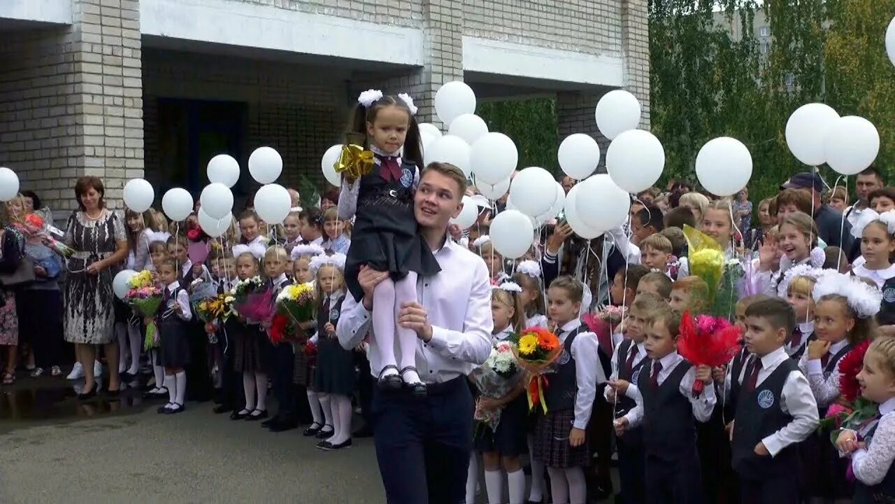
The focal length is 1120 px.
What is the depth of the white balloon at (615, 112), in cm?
736.3
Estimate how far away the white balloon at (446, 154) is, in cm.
728.5
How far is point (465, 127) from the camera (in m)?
7.906
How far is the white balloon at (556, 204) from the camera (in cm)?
795.7
